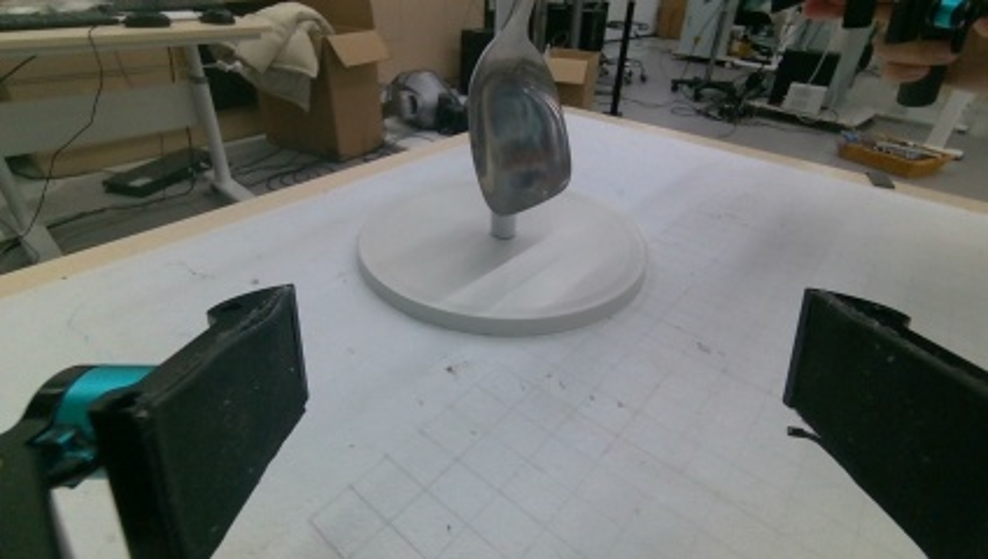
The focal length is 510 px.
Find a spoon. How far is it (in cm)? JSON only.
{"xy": [520, 140], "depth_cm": 28.3}
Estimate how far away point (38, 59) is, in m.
1.644
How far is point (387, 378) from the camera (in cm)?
26.3
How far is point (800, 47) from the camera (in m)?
3.115
